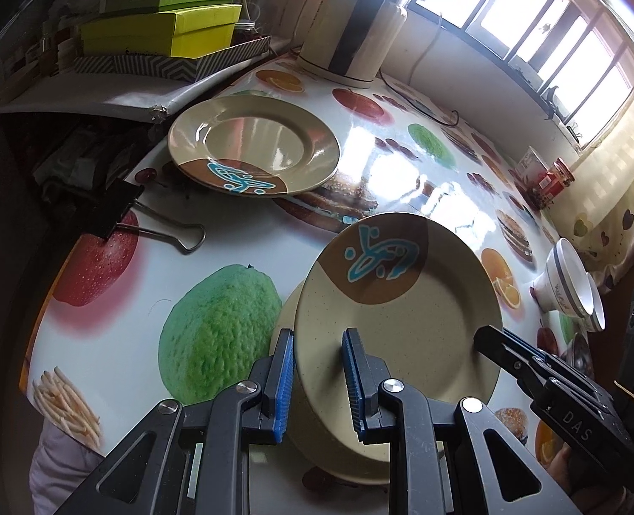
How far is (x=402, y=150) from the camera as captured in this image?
0.30m

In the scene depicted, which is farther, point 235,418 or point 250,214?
point 250,214

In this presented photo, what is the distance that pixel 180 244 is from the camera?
5.90 inches

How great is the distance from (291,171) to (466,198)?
0.780 ft

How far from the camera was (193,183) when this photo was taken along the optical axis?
0.579ft

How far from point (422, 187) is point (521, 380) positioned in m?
0.22

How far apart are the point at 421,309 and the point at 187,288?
0.465 ft

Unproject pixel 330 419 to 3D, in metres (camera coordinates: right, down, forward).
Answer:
(0.006, 0.073, 0.101)

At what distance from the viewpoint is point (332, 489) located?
0.10m

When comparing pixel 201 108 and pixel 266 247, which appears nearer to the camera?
pixel 266 247

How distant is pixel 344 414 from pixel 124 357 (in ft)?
0.39

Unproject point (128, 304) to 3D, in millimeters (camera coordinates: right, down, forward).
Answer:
(-109, 26, 121)

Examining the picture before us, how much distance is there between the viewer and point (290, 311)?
0.461ft

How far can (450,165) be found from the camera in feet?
1.09

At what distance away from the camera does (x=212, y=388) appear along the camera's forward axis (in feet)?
0.38

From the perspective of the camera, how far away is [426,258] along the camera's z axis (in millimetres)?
160

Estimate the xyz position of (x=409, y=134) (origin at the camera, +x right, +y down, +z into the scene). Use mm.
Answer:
(135, -182, 336)

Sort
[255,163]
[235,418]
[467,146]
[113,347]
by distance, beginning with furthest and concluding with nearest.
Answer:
[467,146]
[255,163]
[113,347]
[235,418]

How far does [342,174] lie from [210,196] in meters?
0.12

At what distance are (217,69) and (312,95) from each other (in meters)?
0.15

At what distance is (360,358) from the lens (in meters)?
0.09

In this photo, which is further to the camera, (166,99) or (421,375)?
(166,99)

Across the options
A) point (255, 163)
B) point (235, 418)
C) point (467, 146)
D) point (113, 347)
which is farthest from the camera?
point (467, 146)
